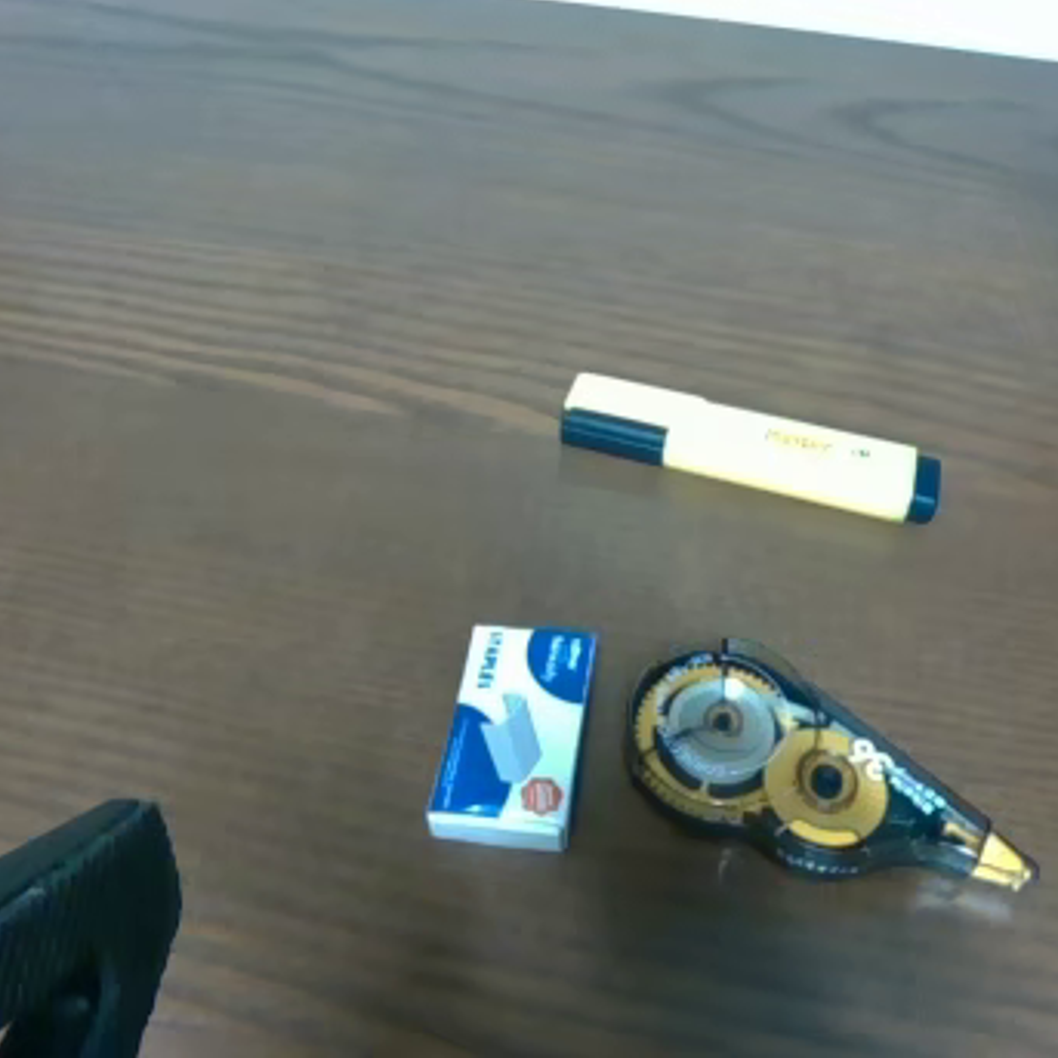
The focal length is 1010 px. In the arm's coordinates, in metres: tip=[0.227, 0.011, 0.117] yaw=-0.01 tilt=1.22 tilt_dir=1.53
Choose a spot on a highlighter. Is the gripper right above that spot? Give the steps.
Highlighter: at (643, 424)
Where the gripper would land: below the picture
Offset right in the picture ≈ 0.014 m
Offset up in the picture ≈ 0.190 m
Picture right, in the arm's axes = (cos(yaw), sin(yaw)) = (cos(-0.01), sin(-0.01)) = (1.000, -0.010)
Picture up, in the arm's axes = (-sin(yaw), cos(yaw)) = (0.010, 1.000)
Move = offset right · picture right + offset up · picture up = 0.014 · (1.000, -0.010) + 0.190 · (0.010, 1.000) = (0.016, 0.190) m
Target = tip + move = (0.227, 0.011) + (0.016, 0.190) = (0.243, 0.201) m
Distance to move = √(0.016² + 0.190²) = 0.191 m
Lined up (within 0.02 m)? 0.191 ≥ 0.02, so no
